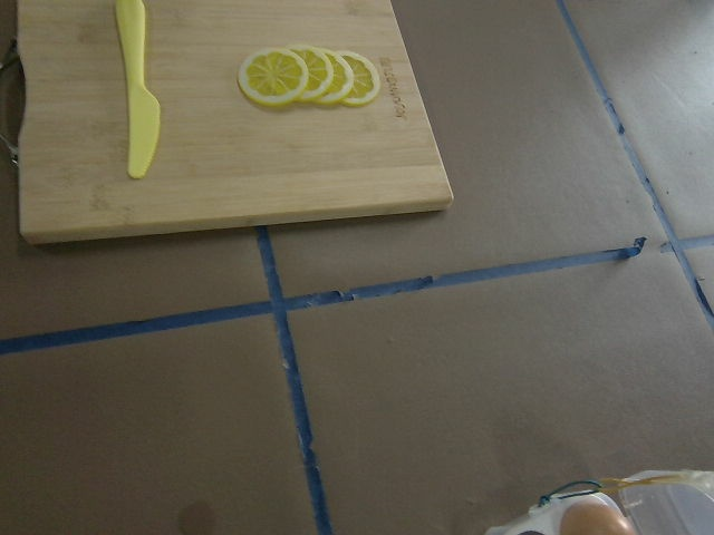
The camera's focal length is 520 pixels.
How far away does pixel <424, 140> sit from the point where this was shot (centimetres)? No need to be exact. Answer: 47
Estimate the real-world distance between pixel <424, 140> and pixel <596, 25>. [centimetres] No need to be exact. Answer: 33
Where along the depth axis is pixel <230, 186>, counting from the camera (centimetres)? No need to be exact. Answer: 41
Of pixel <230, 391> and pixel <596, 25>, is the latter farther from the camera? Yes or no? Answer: yes
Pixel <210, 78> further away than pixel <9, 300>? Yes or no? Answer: yes
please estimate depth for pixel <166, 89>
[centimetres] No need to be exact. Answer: 43
